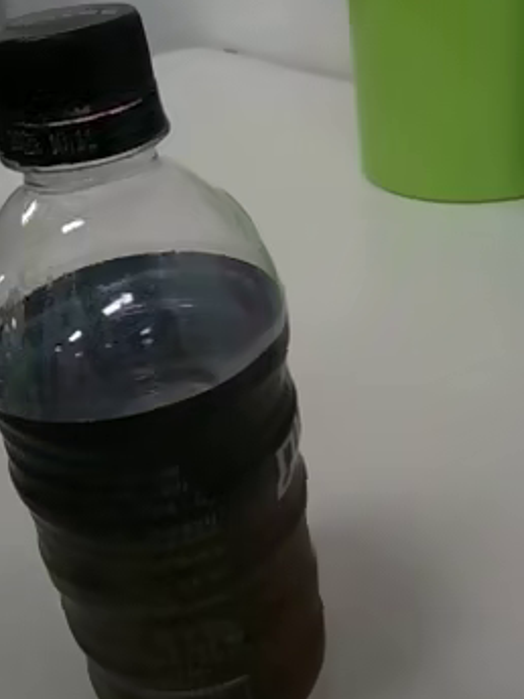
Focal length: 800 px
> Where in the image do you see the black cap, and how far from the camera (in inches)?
column 72, row 80, 5.2in
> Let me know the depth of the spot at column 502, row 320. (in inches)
14.8in.
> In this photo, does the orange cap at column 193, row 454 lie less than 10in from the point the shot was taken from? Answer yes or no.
No orange cap in this image.
